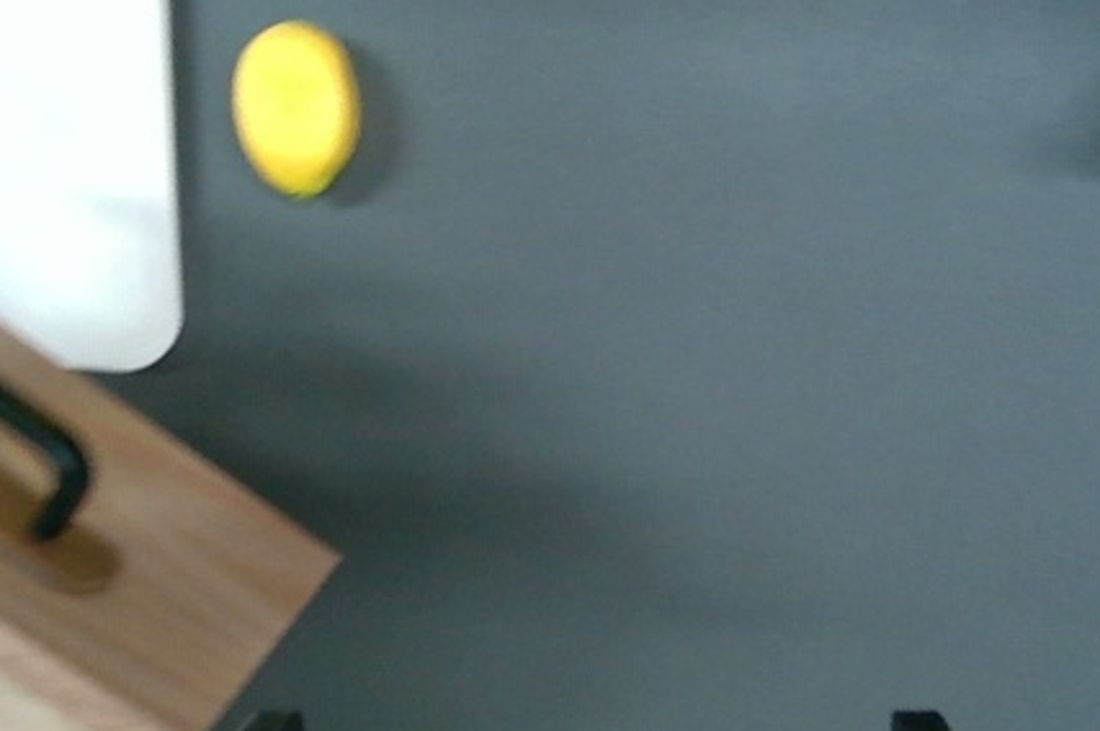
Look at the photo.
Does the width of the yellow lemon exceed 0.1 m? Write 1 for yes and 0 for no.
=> 0
